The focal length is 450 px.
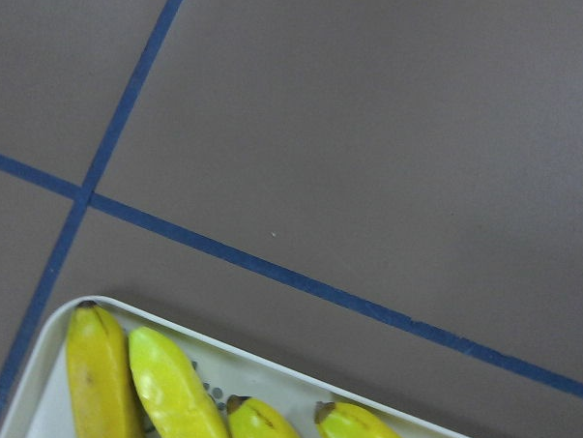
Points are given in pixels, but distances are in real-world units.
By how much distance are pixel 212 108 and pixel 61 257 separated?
0.483 ft

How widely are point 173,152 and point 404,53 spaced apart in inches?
7.32

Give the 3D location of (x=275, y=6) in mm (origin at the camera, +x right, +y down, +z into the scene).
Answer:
(-12, -160, 339)

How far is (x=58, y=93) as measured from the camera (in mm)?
324

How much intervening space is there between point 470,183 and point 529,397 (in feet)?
0.494

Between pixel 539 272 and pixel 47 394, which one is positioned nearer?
pixel 47 394

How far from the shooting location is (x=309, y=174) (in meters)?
0.321

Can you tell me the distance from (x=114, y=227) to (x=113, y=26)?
0.151 meters

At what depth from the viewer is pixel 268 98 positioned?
0.328m

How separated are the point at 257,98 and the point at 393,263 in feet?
0.503

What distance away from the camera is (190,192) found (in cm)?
31.6

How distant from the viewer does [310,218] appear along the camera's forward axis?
0.316m

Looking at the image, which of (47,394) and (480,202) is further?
(480,202)

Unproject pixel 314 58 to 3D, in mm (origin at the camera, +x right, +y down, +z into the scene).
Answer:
(17, -119, 334)

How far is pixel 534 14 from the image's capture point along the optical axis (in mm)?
345

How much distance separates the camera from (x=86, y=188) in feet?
1.031

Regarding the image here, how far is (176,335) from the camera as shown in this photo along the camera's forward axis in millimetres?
289

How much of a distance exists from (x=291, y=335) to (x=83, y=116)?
21.4cm

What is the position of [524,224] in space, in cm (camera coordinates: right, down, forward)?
(16.6, 0.4, 32.1)

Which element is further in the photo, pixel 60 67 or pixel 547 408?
pixel 60 67

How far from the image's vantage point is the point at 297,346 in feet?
0.993
